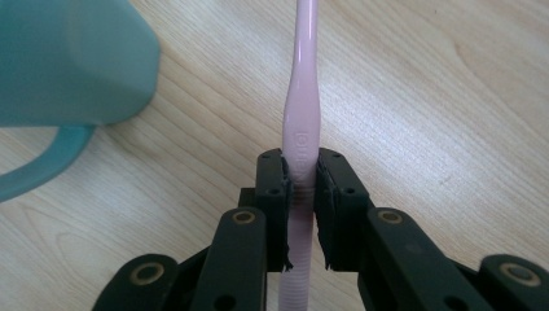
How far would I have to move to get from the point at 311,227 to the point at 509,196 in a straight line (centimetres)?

13.1 cm

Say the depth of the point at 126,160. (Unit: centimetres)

17.3 cm

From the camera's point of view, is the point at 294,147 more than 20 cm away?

No

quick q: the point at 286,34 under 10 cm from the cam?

No

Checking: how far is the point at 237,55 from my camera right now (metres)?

0.166 m

